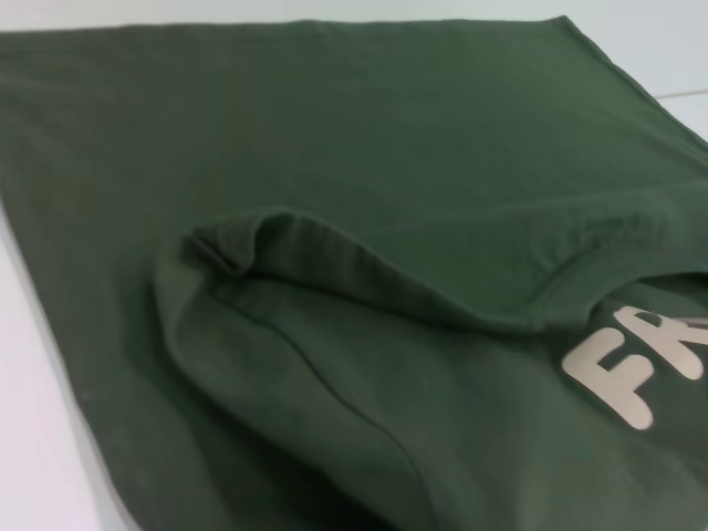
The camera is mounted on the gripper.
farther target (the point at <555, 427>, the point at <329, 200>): the point at <329, 200>
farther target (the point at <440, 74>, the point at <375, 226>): the point at <440, 74>
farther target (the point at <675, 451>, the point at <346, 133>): the point at <346, 133>
